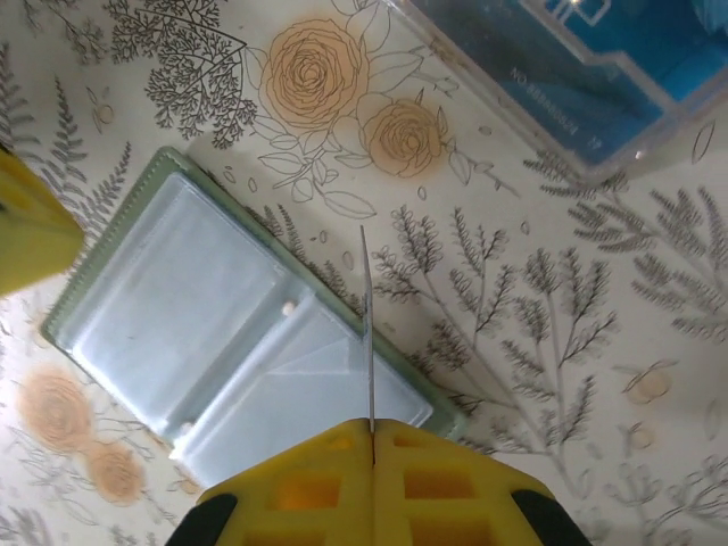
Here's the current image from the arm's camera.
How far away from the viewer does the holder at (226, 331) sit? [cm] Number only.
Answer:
17.4
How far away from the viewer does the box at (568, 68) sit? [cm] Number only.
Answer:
12.8
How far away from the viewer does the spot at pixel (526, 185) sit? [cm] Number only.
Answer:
15.1
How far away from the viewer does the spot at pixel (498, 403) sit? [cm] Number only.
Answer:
16.2
